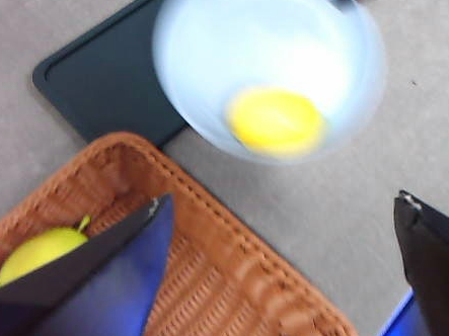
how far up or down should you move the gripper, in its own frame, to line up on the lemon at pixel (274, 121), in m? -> down by 0.047
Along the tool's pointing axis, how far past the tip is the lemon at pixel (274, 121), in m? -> 0.188
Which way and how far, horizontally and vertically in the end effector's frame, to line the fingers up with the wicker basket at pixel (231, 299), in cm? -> left by 4.9, down by 23.2
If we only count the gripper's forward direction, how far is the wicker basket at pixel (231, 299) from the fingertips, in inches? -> 8.6
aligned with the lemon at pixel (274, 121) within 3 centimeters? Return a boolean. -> False
